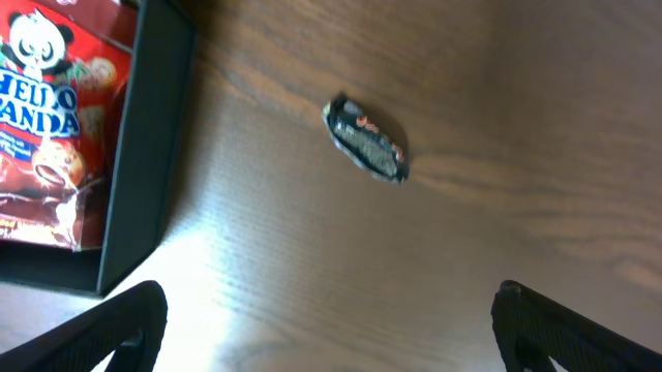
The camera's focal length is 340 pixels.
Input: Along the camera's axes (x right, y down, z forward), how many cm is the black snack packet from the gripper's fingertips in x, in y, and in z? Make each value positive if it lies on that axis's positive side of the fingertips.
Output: (2.6, -6.8, 15.9)
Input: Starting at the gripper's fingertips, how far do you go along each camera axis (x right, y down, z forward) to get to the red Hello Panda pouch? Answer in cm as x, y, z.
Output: (-13.2, -9.7, 7.3)
